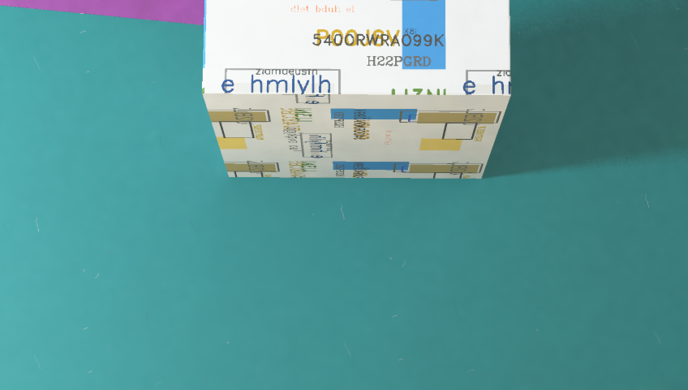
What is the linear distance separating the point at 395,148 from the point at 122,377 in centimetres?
24.4

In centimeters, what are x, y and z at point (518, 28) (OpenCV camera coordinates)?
(12.2, -11.6, 118.7)

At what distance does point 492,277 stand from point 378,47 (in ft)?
0.826

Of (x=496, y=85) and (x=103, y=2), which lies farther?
(x=103, y=2)

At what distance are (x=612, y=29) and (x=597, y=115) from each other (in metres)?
0.063

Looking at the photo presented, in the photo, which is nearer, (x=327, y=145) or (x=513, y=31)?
(x=327, y=145)

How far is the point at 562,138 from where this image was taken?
1.171 m

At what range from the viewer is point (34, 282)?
3.777 feet

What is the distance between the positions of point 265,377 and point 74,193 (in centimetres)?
18.3

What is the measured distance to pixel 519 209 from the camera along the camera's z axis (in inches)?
45.70

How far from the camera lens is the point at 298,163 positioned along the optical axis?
112.4cm

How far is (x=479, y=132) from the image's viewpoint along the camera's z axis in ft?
3.399

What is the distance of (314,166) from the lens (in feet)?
3.709

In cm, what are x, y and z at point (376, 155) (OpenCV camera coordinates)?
(2.1, -2.6, 109.9)

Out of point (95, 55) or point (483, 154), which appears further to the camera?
point (95, 55)

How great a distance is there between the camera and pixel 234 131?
3.406 feet

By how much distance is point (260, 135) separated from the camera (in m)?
1.048
